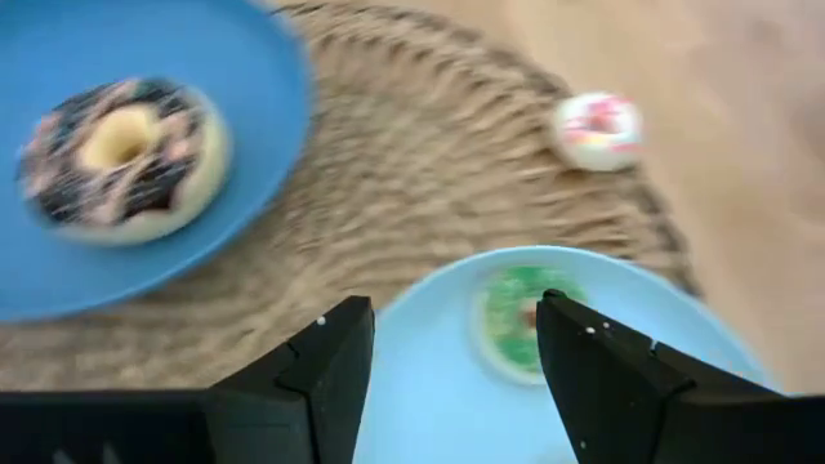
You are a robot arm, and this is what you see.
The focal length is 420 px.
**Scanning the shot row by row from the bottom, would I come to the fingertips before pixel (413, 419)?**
no

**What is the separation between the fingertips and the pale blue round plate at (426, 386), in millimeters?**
approximately 77 mm

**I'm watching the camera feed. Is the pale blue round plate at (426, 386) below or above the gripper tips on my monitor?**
below

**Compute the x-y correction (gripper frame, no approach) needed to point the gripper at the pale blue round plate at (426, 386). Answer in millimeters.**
7 mm to the left, 63 mm down

